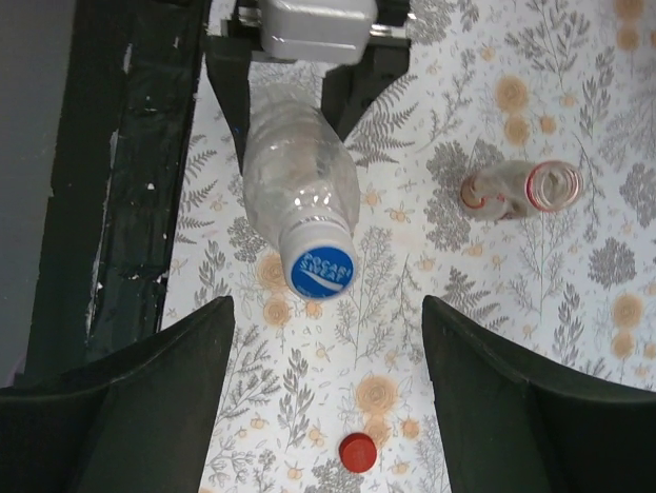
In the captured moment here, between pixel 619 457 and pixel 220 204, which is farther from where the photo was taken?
pixel 220 204

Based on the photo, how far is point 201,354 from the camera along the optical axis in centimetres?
11.3

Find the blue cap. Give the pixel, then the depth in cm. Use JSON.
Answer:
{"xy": [318, 268], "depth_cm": 15.9}

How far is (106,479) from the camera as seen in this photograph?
69mm

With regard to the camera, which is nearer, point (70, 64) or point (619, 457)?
point (619, 457)

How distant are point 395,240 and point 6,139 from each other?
15.91 inches

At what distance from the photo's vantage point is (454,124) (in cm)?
45.5

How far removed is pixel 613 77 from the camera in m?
0.476

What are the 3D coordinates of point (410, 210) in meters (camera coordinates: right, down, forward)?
(0.090, -0.039, 0.451)

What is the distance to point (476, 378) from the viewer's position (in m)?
0.093

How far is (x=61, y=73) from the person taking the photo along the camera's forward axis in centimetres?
41.2

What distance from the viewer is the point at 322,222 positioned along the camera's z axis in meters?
0.166

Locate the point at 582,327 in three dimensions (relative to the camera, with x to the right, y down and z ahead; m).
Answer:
(0.298, 0.094, 0.474)

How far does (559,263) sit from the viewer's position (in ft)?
1.544

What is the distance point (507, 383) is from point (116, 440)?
0.070 meters

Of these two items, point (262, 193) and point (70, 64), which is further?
point (70, 64)

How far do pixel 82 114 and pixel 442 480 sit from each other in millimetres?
548

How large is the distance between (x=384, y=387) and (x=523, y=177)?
25.8 centimetres
